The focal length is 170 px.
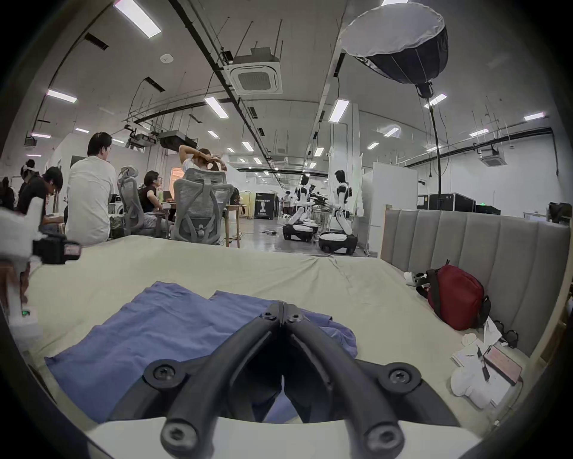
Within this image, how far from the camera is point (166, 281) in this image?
507 mm

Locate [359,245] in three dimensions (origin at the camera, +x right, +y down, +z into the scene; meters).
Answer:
(1.538, 0.338, 3.374)

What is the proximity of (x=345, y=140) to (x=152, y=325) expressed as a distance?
22.271 feet

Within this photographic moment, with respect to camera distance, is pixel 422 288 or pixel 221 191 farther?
pixel 221 191

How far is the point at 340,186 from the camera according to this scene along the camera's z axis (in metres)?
2.85

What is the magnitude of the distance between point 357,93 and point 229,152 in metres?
6.33

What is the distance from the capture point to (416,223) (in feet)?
2.35

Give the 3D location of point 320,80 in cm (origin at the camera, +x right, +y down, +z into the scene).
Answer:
(106.1, -467.4, 393.3)

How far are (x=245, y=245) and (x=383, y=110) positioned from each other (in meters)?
6.96

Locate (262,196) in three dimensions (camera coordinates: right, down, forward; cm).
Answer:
(-114.2, -157.3, 789.2)

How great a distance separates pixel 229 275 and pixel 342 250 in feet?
8.56

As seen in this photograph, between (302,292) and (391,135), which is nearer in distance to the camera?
(302,292)

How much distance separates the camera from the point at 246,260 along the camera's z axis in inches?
34.14

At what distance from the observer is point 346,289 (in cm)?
60.8

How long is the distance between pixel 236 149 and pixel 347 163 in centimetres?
534.3

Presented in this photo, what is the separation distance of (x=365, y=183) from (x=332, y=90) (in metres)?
3.79

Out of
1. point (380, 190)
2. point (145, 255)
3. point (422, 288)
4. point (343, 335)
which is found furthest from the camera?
point (380, 190)

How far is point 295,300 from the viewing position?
515 millimetres

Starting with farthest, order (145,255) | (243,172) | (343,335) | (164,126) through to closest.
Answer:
(243,172)
(164,126)
(145,255)
(343,335)

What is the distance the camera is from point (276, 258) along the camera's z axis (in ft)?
3.10

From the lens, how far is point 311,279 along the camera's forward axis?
0.69 metres

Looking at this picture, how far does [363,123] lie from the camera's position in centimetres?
563.3
